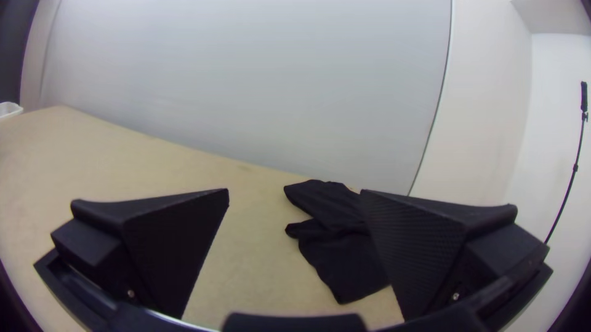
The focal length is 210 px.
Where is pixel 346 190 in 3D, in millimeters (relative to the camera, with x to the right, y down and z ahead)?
(106, 104, 425)

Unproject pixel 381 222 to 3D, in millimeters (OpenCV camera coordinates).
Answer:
(37, 35, 80)

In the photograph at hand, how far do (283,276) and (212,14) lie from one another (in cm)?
65.0

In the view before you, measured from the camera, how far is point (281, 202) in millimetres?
399

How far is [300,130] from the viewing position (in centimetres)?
61.3

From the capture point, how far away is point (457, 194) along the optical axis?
60.4 centimetres

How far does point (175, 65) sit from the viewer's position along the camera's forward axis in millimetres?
527

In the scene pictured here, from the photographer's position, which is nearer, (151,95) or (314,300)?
(314,300)

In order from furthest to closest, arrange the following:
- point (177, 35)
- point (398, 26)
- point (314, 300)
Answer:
point (398, 26)
point (177, 35)
point (314, 300)

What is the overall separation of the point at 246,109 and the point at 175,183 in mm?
305

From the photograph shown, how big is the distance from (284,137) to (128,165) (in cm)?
42.4

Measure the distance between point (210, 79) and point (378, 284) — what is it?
0.608 meters

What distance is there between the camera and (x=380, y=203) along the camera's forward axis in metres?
0.082

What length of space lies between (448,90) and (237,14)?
0.758 meters

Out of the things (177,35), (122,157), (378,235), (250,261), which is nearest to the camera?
(378,235)

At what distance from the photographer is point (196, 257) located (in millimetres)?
70

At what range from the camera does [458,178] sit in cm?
60.4

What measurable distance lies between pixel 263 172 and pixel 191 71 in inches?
14.18

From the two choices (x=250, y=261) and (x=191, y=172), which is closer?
(x=250, y=261)

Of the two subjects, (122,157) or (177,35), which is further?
(177,35)

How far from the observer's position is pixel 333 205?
0.369 meters

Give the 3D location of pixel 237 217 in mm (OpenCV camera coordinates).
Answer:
(-93, 122, 313)

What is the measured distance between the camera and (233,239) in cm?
26.0
